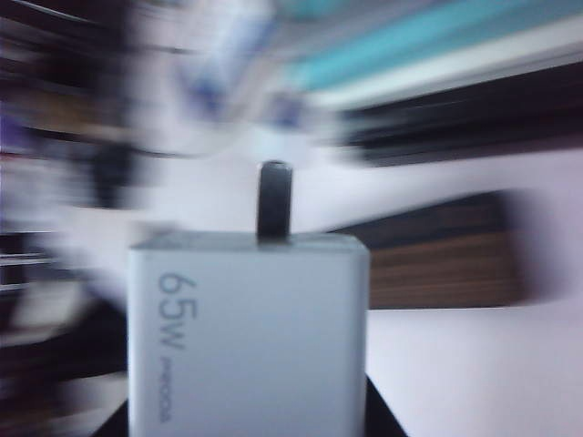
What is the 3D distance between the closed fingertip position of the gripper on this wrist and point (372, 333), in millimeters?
304

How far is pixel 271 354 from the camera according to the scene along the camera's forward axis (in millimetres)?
72

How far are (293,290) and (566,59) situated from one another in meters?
0.20

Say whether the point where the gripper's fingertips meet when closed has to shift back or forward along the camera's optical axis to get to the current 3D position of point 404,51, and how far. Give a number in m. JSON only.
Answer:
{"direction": "forward", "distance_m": 0.132}

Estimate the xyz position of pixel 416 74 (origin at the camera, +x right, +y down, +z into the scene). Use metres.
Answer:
(0.071, -0.085, 0.246)

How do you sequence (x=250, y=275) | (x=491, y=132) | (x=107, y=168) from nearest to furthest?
1. (x=250, y=275)
2. (x=491, y=132)
3. (x=107, y=168)

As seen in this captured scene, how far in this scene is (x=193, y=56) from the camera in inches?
25.23

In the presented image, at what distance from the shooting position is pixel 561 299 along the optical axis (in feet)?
0.84

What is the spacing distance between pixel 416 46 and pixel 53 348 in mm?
1785

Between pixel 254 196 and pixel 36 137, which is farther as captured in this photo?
pixel 36 137

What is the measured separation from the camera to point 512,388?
11.10 inches

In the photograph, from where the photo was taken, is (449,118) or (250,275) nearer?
(250,275)

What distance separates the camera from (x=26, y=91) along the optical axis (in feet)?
3.71

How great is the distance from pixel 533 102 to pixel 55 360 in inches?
72.13

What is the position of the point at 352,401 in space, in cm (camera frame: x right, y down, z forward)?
(1.0, 3.3, 7.4)

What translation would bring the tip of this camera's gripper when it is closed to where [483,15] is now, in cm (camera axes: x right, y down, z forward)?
(9.4, -13.0, 9.5)

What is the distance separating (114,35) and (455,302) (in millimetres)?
821

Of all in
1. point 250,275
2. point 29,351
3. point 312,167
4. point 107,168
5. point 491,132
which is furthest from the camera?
point 29,351

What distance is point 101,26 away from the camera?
79.8cm

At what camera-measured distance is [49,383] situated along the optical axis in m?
1.59

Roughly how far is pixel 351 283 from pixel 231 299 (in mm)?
20

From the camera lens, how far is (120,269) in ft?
3.43

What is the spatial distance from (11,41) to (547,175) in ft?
3.29

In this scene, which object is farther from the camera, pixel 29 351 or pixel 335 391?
pixel 29 351

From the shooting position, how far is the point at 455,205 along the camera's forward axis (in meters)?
0.27

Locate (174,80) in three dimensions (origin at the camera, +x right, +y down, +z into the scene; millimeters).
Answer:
(-207, -231, 704)

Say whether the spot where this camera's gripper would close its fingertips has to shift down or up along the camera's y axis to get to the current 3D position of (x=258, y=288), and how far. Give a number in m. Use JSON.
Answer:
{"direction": "up", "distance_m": 0.025}
